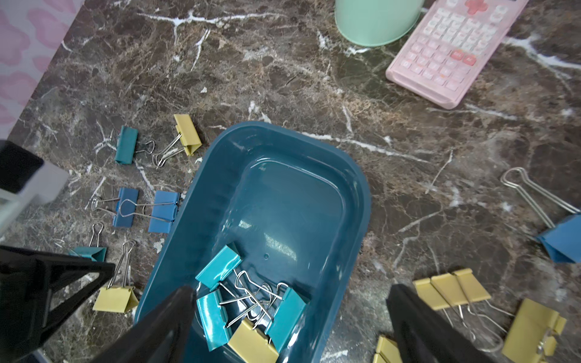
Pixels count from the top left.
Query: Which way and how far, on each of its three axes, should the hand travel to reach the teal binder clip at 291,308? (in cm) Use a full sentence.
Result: Move the gripper 0.2 cm right, 10.9 cm down and 6.8 cm forward.
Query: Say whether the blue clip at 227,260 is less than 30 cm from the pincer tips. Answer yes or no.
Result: yes
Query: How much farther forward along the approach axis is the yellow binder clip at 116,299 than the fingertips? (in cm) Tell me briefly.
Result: Looks like 10.3 cm.
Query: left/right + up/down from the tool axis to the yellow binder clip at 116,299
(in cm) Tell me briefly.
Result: That's 21.8 cm left and 14.9 cm down.
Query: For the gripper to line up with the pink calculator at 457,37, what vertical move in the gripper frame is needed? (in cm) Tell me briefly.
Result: You need 12.1 cm up.
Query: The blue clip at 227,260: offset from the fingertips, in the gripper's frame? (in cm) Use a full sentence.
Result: Move the gripper 7.1 cm left, 8.8 cm down and 10.6 cm forward.
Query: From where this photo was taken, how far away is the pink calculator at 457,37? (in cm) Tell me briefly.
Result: Its depth is about 22.0 cm.
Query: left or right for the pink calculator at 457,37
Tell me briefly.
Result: Right, no doubt.
